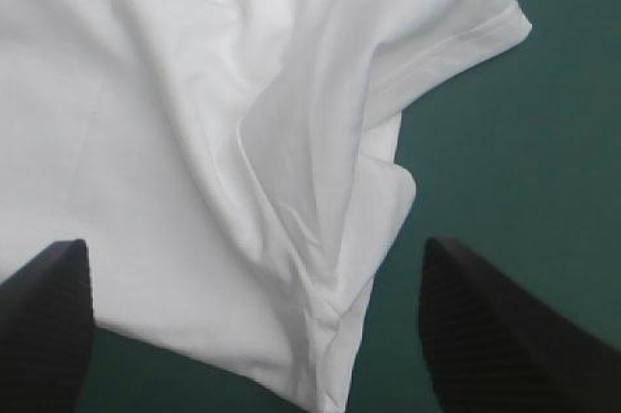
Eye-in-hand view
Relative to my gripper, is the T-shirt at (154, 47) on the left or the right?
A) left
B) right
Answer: A
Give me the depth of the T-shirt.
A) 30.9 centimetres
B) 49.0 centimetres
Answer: A
